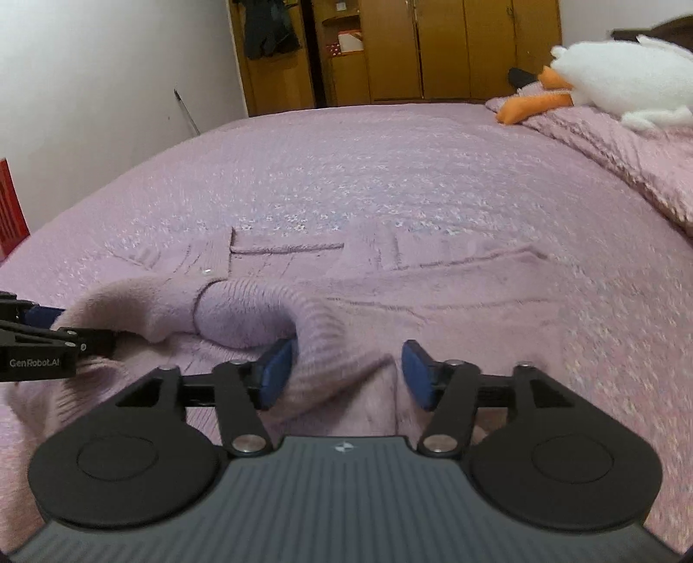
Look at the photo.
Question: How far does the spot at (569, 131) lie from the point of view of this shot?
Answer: 0.62 meters

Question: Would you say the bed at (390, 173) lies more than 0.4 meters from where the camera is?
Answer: Yes

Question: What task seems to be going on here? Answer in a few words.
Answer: Folding a garment

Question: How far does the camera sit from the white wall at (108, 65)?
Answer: 1.42 meters

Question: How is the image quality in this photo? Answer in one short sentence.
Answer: The photo is evenly lit but a little soft and grainy.

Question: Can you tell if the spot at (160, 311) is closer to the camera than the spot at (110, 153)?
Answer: Yes

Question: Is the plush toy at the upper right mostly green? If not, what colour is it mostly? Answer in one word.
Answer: White

